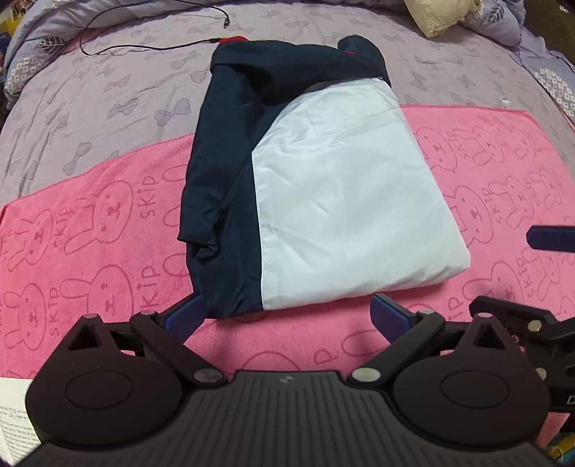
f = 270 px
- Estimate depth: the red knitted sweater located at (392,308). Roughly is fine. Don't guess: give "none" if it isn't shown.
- none
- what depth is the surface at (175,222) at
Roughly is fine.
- 24 cm.
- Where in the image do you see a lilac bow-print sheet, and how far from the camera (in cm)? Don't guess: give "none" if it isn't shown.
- (119,100), 31 cm
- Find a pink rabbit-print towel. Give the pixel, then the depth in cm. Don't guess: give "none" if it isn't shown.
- (90,251), 22 cm
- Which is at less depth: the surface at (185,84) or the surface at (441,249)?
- The surface at (441,249).
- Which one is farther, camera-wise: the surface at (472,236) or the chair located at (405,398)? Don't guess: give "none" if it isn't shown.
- none
